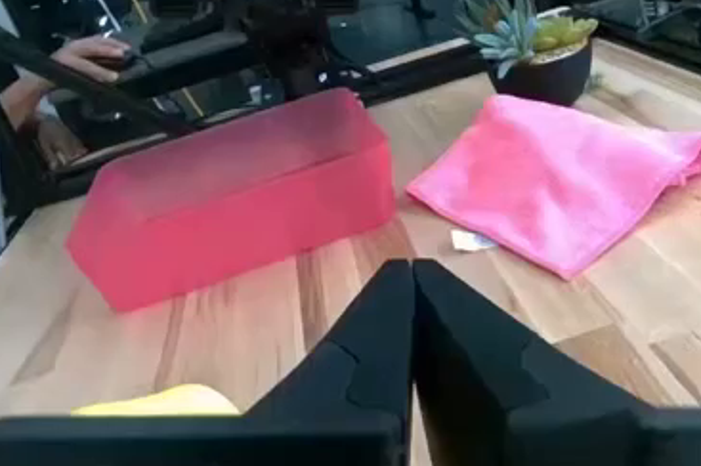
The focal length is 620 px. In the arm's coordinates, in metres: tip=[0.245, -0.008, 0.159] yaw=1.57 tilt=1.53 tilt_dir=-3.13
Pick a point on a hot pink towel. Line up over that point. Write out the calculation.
Hot pink towel: at (551, 176)
Going straight down, the gripper lands: below the picture
Offset right in the picture: about 0.097 m
Offset up in the picture: about 0.325 m
Picture right, in the arm's axes = (cos(yaw), sin(yaw)) = (cos(1.57), sin(1.57)) = (0.001, 1.000)
Picture up, in the arm's axes = (-sin(yaw), cos(yaw)) = (-1.000, 0.001)
Move = offset right * picture right + offset up * picture up = 0.097 * (0.001, 1.000) + 0.325 * (-1.000, 0.001) = (-0.325, 0.097) m
Target = tip + move = (0.245, -0.008) + (-0.325, 0.097) = (-0.080, 0.089) m
Length of the move = sqrt((-0.325)^2 + 0.097^2) = 0.339 m
Already lined up (within 0.02 m)? 0.339 >= 0.02, so no
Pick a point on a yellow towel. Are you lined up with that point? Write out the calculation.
Yellow towel: at (186, 400)
Going straight down, the gripper lands: below the picture
Offset right in the picture: about -0.141 m
Offset up in the picture: about 0.159 m
Picture right, in the arm's axes = (cos(yaw), sin(yaw)) = (cos(1.57), sin(1.57)) = (0.001, 1.000)
Picture up, in the arm's axes = (-sin(yaw), cos(yaw)) = (-1.000, 0.001)
Move = offset right * picture right + offset up * picture up = -0.141 * (0.001, 1.000) + 0.159 * (-1.000, 0.001) = (-0.159, -0.141) m
Target = tip + move = (0.245, -0.008) + (-0.159, -0.141) = (0.086, -0.149) m
Length of the move = sqrt((-0.159)^2 + (-0.141)^2) = 0.213 m
Lined up (within 0.02 m)? 0.213 >= 0.02, so no
